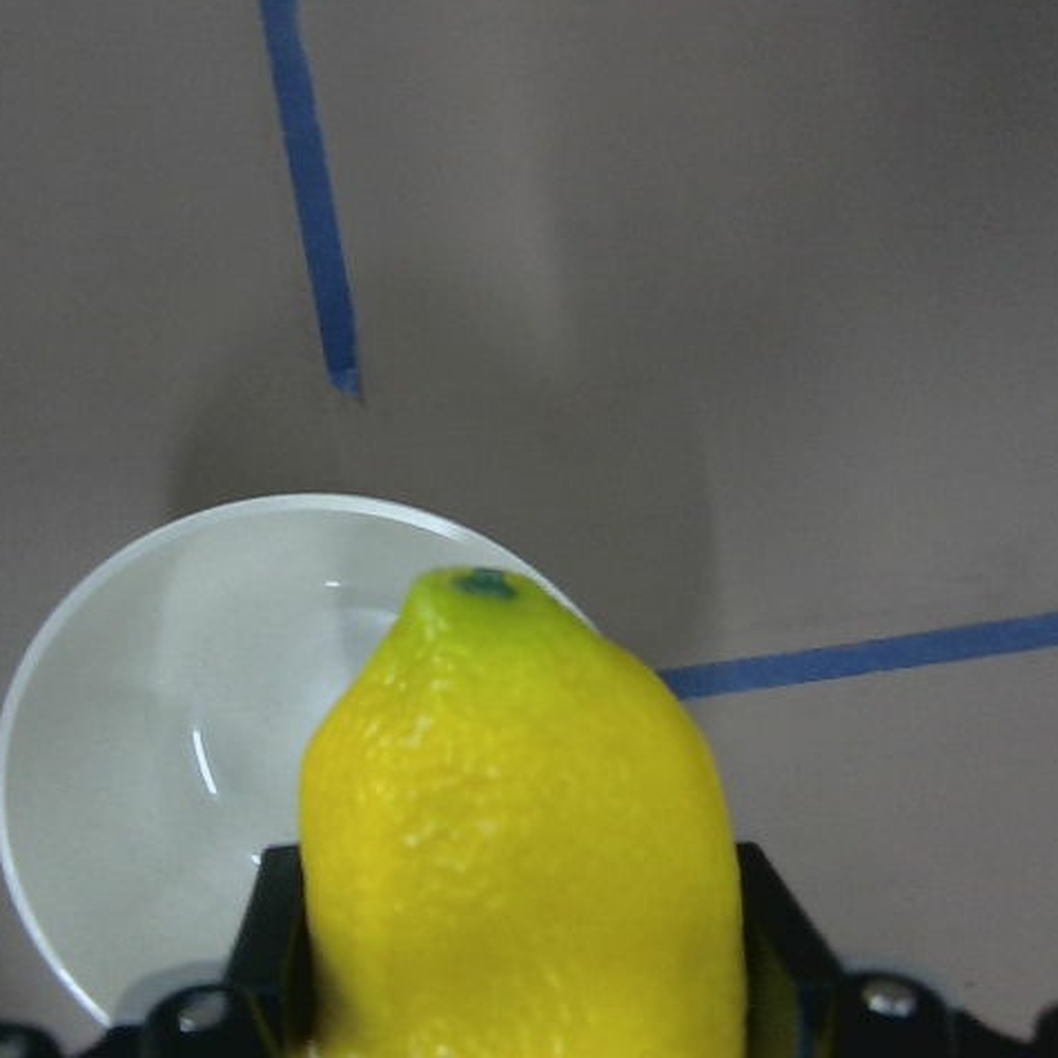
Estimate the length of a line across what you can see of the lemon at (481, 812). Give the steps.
Actual size ≈ 5.8 cm
Opposite edges: (301, 812), (727, 812)
Size in pixels = 727 - 301 = 426 px
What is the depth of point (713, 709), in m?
0.300
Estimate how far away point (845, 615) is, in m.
0.293
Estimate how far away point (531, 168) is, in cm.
27.0
